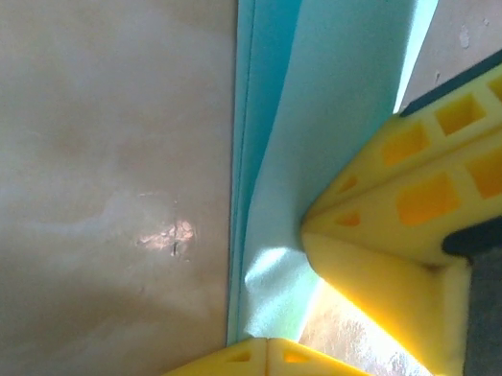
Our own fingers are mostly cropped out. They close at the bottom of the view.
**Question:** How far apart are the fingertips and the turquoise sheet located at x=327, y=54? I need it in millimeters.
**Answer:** The gap is 73 millimeters.

